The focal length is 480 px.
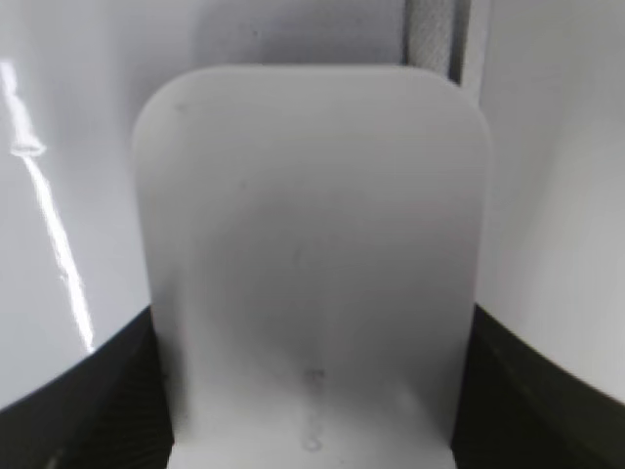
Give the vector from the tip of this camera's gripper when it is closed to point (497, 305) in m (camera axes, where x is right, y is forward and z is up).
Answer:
(0.059, 0.030, -0.002)

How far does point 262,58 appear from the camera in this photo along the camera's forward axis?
0.118 metres

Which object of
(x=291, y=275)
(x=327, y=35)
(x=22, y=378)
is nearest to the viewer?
(x=291, y=275)

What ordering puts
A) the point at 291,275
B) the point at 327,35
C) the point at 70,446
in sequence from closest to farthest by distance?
the point at 70,446 → the point at 291,275 → the point at 327,35

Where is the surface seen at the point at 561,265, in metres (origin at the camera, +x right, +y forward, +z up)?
(0.073, 0.144, -0.014)

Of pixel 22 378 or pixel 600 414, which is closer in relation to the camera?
pixel 600 414

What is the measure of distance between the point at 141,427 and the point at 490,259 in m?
0.105

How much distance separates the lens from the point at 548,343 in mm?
157

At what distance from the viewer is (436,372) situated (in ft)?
0.311

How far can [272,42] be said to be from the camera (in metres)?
0.117

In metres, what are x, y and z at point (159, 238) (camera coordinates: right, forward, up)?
(-0.028, 0.086, -0.004)

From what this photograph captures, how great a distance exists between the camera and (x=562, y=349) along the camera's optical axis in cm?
15.8

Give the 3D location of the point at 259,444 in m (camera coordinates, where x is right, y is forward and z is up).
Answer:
(-0.011, 0.099, -0.047)

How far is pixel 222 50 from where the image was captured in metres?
0.118

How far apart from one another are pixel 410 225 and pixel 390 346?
0.081 ft

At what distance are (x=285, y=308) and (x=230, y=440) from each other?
33 millimetres

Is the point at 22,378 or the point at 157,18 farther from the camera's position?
the point at 22,378

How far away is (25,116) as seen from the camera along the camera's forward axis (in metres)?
0.128

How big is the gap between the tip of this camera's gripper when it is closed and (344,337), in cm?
3.1

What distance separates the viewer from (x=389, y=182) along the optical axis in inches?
3.24

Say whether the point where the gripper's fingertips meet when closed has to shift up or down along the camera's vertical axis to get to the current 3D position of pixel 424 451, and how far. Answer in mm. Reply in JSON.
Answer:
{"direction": "down", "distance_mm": 24}

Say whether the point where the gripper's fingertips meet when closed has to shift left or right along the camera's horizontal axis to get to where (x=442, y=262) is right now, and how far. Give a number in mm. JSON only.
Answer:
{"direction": "right", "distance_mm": 24}

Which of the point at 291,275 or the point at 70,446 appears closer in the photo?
the point at 70,446

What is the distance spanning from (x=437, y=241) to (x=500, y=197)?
0.191ft

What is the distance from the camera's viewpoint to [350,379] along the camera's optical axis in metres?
0.094

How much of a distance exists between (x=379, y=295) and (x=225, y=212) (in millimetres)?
32
